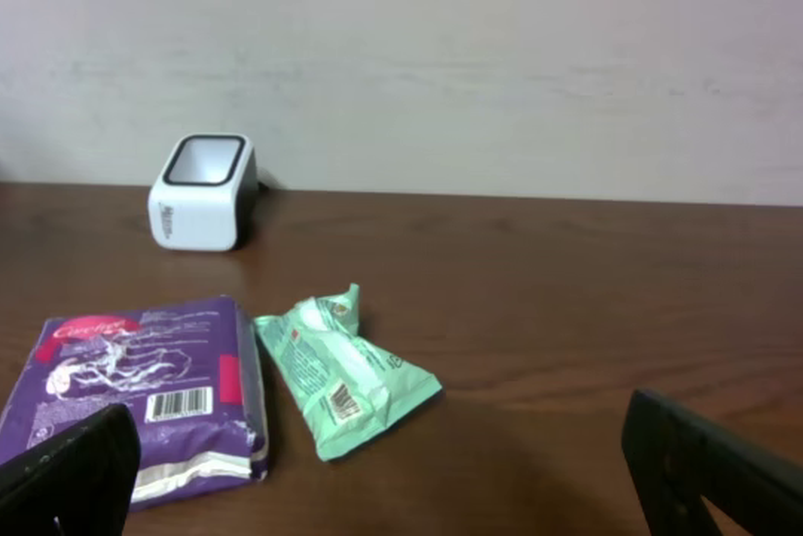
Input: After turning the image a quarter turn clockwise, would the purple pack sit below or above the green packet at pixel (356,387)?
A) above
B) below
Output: A) above
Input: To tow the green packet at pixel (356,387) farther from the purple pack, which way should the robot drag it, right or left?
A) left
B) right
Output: B) right
